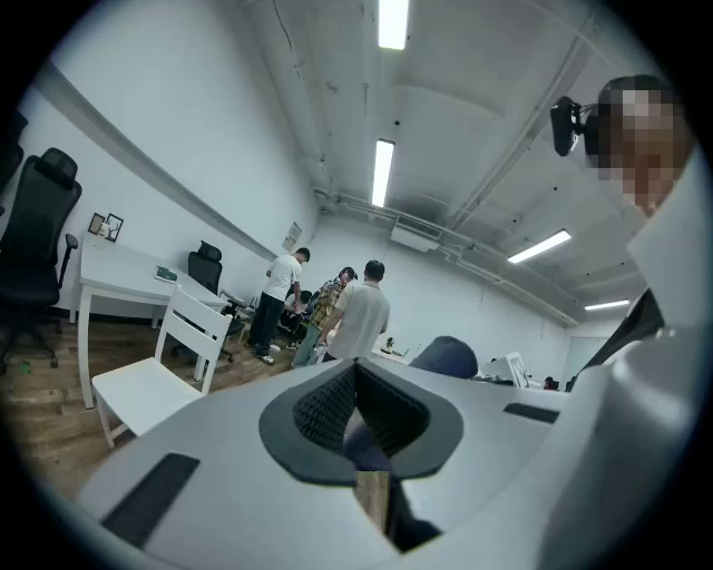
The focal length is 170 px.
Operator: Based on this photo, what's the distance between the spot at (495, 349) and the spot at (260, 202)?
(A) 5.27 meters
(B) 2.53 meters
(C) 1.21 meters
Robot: A
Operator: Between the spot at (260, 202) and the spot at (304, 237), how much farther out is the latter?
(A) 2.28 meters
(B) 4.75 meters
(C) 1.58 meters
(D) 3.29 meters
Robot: C
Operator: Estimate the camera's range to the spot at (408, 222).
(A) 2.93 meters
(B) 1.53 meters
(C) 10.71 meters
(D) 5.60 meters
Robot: A
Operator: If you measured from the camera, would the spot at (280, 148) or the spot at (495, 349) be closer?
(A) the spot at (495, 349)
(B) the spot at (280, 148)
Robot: B
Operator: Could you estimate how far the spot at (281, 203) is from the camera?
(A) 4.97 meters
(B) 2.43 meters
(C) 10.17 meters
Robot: B
